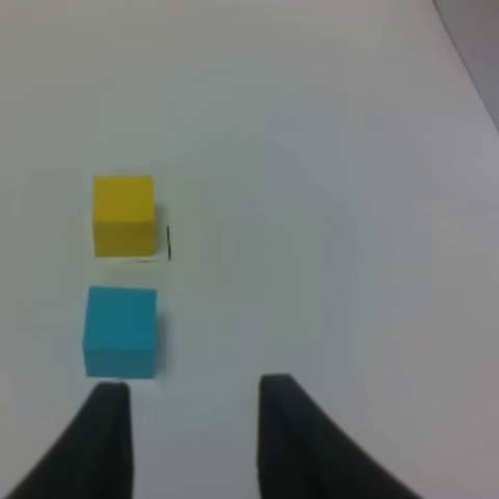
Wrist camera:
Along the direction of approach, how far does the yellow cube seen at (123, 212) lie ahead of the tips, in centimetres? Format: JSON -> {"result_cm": 29.4}
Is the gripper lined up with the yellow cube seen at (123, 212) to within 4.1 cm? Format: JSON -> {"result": false}
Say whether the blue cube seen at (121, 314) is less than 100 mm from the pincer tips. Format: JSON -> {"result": false}
